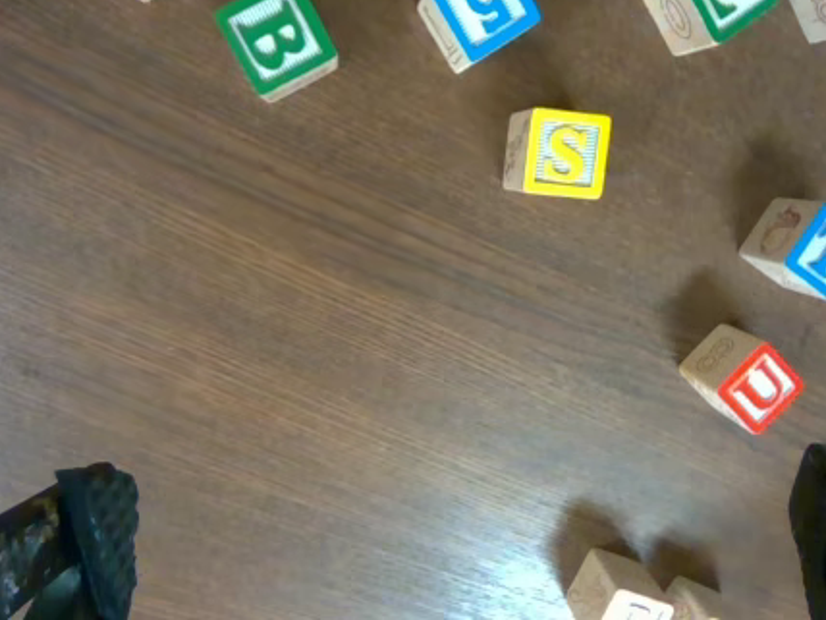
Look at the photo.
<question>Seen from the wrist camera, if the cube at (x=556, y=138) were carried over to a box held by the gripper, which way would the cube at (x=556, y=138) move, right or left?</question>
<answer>left</answer>
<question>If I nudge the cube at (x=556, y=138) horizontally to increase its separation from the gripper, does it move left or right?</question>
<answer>right</answer>
